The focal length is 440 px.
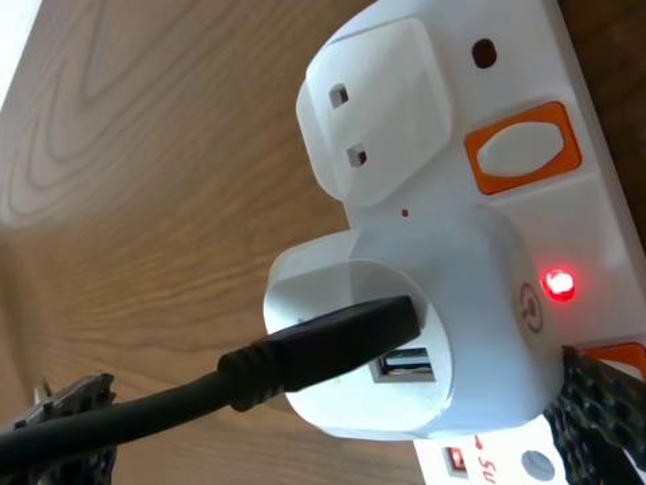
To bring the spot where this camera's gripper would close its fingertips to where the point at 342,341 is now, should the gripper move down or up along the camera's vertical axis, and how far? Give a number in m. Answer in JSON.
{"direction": "up", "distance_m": 0.019}

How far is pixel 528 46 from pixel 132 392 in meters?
0.359

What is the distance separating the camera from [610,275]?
0.094m

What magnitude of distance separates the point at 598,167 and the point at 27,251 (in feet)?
1.926

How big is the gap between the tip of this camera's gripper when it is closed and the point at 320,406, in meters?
0.011

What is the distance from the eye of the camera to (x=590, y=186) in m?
0.094

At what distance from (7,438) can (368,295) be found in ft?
0.212

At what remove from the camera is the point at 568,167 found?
9.5 centimetres

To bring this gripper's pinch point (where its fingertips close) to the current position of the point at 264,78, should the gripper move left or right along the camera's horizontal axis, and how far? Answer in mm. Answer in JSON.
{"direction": "left", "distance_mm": 22}

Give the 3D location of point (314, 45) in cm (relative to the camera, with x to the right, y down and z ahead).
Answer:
(-0.3, -7.4, 16.3)

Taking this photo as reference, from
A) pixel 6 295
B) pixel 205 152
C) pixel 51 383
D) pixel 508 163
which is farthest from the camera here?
pixel 6 295

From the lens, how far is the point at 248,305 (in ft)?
0.716

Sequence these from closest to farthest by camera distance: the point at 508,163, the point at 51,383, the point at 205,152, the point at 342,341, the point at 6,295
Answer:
the point at 342,341
the point at 508,163
the point at 205,152
the point at 51,383
the point at 6,295

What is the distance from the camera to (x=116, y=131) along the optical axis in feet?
0.956

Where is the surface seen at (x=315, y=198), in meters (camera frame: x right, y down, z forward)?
(-0.003, -0.018, 0.176)

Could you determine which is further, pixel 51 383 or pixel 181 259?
pixel 51 383

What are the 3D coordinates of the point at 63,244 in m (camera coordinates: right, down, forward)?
(-0.247, 0.002, 0.409)

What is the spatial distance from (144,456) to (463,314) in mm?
361

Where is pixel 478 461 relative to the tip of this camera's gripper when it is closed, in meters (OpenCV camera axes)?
(0.043, 0.023, 0.020)

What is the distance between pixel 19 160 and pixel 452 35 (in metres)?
0.529

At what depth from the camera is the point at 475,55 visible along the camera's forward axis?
0.100 meters

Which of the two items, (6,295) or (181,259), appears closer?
(181,259)

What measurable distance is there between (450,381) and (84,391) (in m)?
0.073

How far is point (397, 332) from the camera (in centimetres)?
7.7

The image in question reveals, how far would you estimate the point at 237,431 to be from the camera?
245mm

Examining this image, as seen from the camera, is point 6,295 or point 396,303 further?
point 6,295

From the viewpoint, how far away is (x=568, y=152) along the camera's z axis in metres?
0.095
